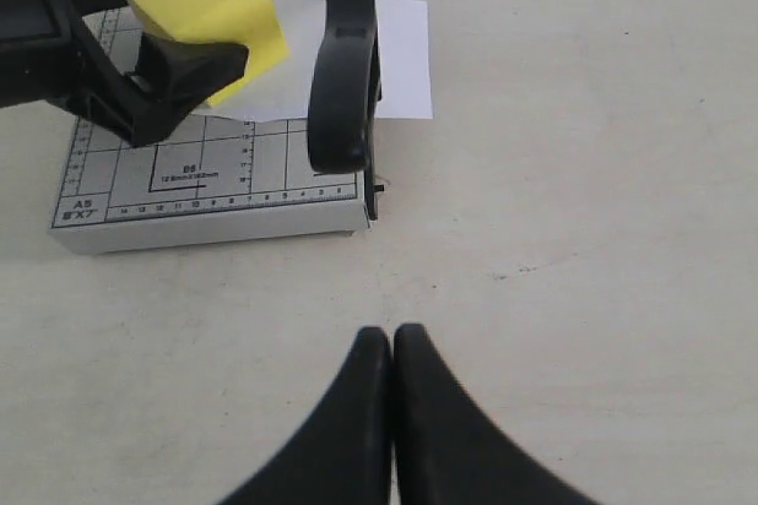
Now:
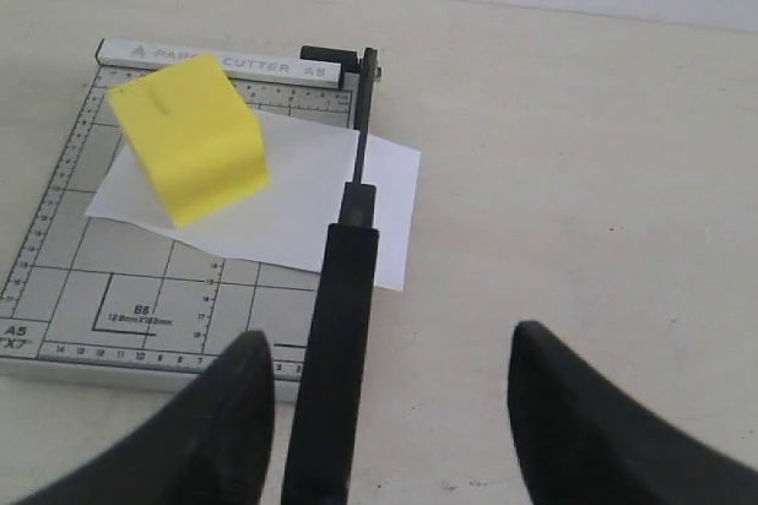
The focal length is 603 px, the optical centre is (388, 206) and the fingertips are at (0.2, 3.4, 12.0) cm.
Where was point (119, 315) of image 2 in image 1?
[170, 176]
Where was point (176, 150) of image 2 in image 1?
[190, 12]
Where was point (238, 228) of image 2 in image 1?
[263, 91]
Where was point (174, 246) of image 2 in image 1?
[208, 116]
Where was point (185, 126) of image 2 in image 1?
out of view
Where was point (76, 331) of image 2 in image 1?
[135, 195]
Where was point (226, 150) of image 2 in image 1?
[236, 7]
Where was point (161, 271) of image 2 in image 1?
[200, 136]
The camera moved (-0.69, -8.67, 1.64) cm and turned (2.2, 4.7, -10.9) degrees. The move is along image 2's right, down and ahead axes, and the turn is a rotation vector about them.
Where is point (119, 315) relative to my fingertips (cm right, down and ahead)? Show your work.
In image 1: (170, 176)
Lens distortion: small
Without the rotation = (170, 176) rotated by (-2.2, -4.7, 10.9) degrees = (121, 152)
Parallax in y = 152 - 315 = -163 px
Pixels from centre = 152 - 206 = -54 px
Depth = (focal length * move down - pixels from centre * move ahead) / parallax = (603 * (-8.67) - (-54) * 1.64) / (-163) = (-5228.01 - (-88.56)) / (-163) = -5139.45 / (-163) = 31.5 cm
Right of the camera ≈ -13.9 cm
Down from the camera ≈ 5.7 cm
From the fingertips = (right, down, depth) - fingertips = (-13.9, 5.7, 31.5) - (0.2, 3.4, 12.0) = (-14.1, 2.3, 19.5) cm
Between the fingers? no
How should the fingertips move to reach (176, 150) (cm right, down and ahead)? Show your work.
In image 1: (190, 12)
Lens distortion: small
Without the rotation = (190, 12) rotated by (-2.2, -4.7, 10.9) degrees = (176, -7)
Parallax in y = -7 - 150 = -157 px
Pixels from centre = -7 - 206 = -213 px
Depth = (focal length * move down - pixels from centre * move ahead) / parallax = (603 * (-8.67) - (-213) * 1.64) / (-157) = (-5228.01 - (-349.32)) / (-157) = -4878.69 / (-157) = 31.1 cm
Right of the camera = (x - centre x) * depth / focal length = (176 - 388) * 31.1 / 603 = -10.9 cm
Down from the camera = (y - centre y) * depth / focal length = (150 - 206) * 31.1 / 603 = -2.9 cm
From the fingertips = (right, down, depth) - fingertips = (-10.9, -2.9, 31.1) - (0.2, 3.4, 12.0) = (-11.1, -6.3, 19.1) cm
Between the fingers? no
